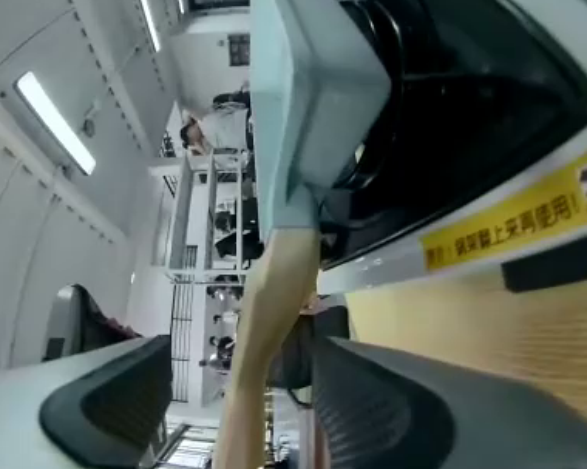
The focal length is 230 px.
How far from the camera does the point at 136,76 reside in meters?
3.002

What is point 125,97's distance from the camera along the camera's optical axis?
8.528 ft

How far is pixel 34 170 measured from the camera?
3.959ft

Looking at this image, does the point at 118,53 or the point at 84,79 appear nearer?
the point at 84,79

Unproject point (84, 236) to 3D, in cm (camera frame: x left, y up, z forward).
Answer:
(244.6, -5.0, 204.2)

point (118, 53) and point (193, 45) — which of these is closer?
point (118, 53)

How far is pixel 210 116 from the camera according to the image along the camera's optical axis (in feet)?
7.420

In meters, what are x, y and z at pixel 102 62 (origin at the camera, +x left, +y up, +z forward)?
(2.436, 2.392, 1.985)

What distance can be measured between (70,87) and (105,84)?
806 mm

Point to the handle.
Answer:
(257, 344)

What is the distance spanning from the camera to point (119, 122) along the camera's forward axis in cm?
272.2

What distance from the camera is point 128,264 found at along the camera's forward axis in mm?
2907

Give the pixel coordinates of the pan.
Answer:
(311, 70)

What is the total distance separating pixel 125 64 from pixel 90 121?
201.2 cm

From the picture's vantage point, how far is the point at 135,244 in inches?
122.14

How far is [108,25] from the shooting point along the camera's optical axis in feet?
6.271

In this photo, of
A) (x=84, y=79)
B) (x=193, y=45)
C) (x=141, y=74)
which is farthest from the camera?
(x=193, y=45)

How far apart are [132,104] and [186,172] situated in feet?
4.744

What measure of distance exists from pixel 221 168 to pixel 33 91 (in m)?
2.858
